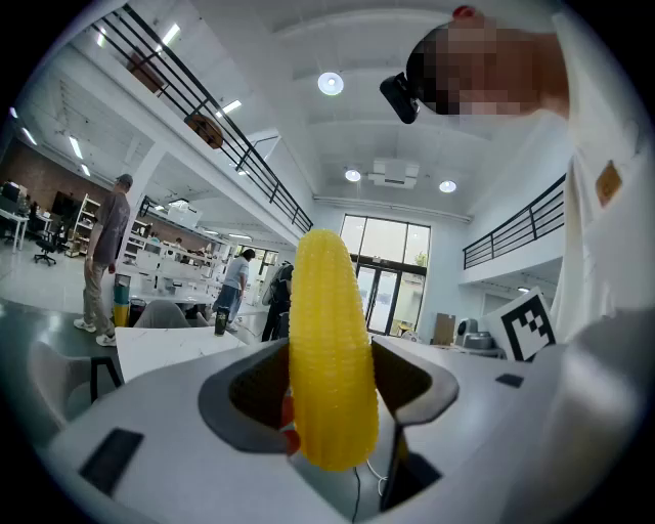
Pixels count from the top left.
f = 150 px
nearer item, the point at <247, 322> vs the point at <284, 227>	point at <247, 322>
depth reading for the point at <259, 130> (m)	3.83
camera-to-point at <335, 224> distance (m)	5.88
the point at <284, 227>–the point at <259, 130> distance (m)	3.44
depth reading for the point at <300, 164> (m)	4.43
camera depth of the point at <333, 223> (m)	5.90
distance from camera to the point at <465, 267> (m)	4.31
